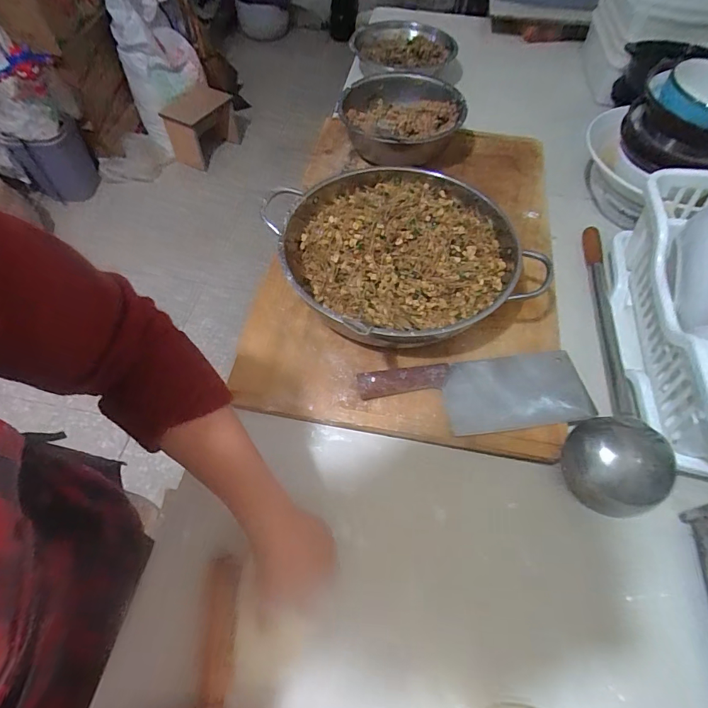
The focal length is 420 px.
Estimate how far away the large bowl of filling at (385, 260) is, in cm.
62.2
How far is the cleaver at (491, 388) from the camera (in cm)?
53.0
